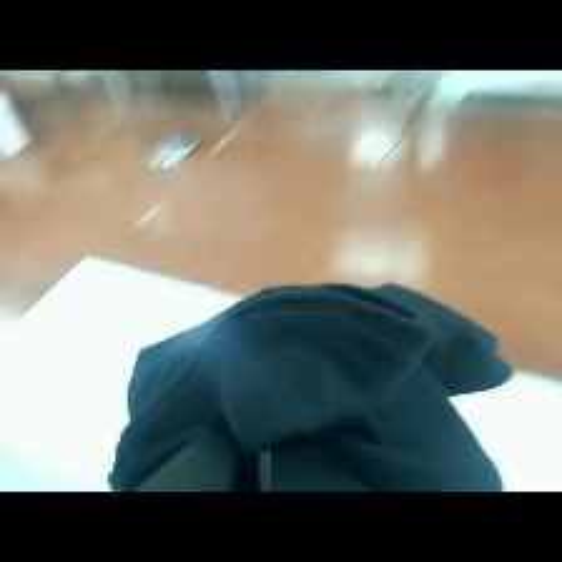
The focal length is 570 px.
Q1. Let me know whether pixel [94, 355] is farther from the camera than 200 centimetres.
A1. No

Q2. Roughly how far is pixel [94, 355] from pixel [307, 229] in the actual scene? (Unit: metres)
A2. 0.418 metres

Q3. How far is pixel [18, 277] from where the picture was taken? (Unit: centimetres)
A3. 109.5 centimetres

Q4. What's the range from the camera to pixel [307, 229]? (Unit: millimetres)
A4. 1004 millimetres

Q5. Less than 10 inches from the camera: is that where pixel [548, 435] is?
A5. No

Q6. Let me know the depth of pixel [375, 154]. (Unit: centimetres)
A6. 110.8 centimetres

